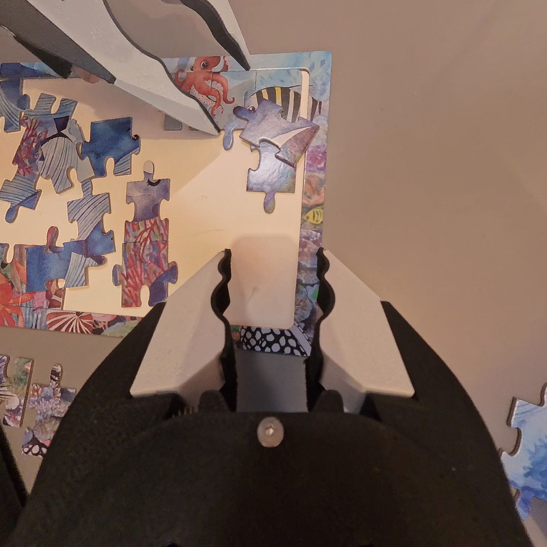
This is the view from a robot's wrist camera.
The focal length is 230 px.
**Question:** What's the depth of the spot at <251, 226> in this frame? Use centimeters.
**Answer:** The camera is 16.2 cm from the spot at <251, 226>.

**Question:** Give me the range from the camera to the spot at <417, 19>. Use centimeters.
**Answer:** The spot at <417, 19> sits about 16.3 cm away.

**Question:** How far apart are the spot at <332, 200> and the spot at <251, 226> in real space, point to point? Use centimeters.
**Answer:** They're about 5.9 cm apart.

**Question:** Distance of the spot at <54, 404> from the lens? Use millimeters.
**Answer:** 162 mm, roughly.

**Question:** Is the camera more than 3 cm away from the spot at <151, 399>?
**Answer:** Yes.

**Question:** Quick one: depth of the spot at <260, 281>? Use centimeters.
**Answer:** Somewhere near 15.7 cm.

